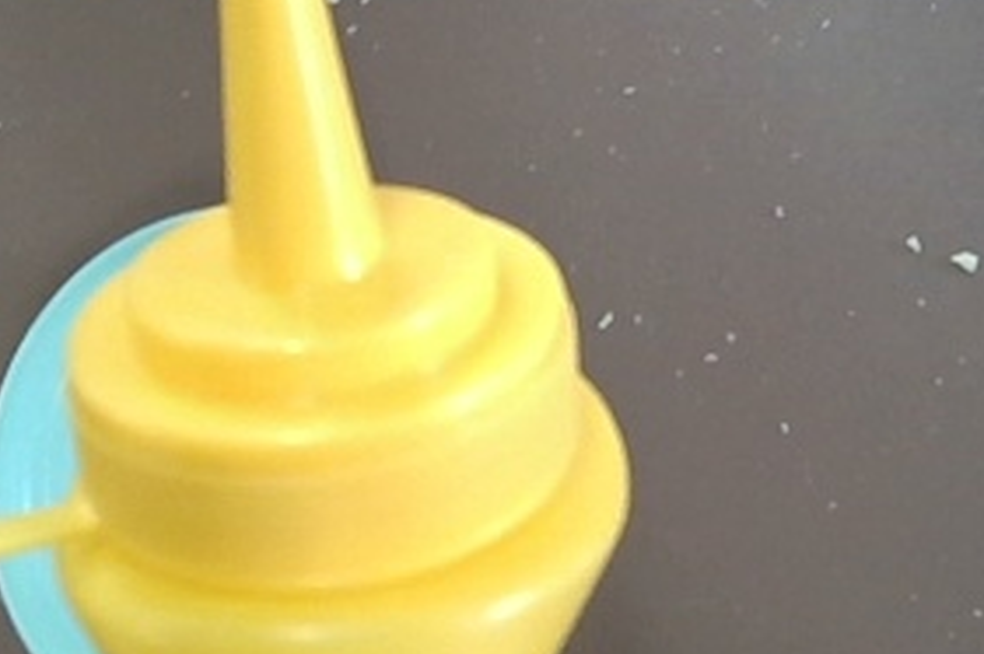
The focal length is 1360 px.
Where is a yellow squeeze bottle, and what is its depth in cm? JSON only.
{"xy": [348, 442], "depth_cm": 9.3}
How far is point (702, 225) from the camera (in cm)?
47.3
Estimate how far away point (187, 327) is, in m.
0.10
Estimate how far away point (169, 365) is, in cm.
9.6
